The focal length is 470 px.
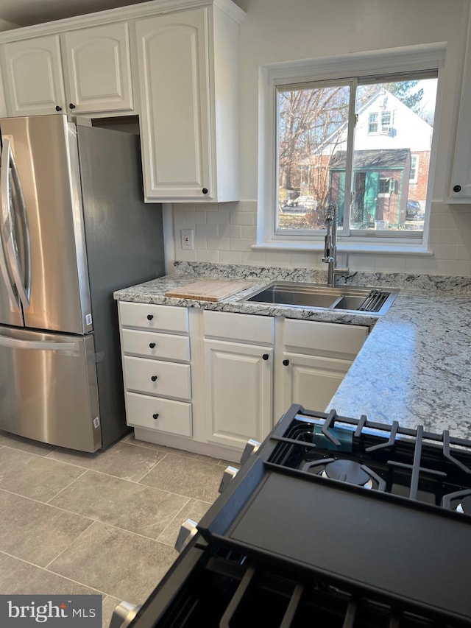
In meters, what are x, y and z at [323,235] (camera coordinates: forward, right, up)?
(2.85, 0.53, 0.47)

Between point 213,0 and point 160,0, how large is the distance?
0.28m

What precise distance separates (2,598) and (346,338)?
1.71 metres

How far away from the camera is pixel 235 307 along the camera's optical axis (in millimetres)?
2359

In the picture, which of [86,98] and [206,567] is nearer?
[206,567]

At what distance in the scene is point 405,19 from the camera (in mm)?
2305

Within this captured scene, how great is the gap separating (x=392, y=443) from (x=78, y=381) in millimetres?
2068

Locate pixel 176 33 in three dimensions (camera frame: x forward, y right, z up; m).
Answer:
(2.40, -0.30, 1.42)

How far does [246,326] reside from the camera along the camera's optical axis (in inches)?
93.0

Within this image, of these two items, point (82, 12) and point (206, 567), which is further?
point (82, 12)

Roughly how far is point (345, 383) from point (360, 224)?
1721mm

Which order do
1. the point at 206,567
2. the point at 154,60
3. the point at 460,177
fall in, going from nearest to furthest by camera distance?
1. the point at 206,567
2. the point at 460,177
3. the point at 154,60

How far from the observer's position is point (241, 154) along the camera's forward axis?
2789 mm

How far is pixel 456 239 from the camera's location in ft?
8.02

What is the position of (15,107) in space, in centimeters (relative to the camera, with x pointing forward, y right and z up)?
(291, -135, 127)

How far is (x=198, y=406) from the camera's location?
2.62 metres

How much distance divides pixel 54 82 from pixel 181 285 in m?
1.39

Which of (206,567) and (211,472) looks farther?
(211,472)

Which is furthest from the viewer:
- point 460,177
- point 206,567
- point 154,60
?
point 154,60

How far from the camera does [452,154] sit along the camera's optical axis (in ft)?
6.95

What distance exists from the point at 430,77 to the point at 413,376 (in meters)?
1.86

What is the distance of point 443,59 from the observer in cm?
234

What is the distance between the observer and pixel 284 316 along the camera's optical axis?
2279 millimetres
